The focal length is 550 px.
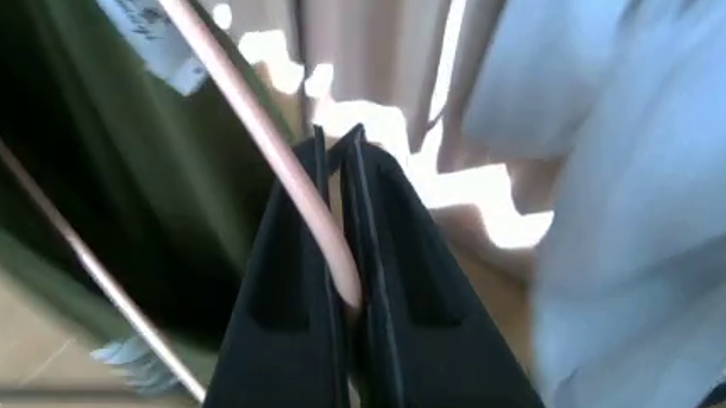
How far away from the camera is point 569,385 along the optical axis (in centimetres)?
62.0

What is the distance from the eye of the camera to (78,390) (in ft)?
3.20

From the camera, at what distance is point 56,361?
995mm

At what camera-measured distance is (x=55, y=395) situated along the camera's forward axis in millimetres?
968

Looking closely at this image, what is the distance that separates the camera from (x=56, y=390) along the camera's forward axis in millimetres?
973
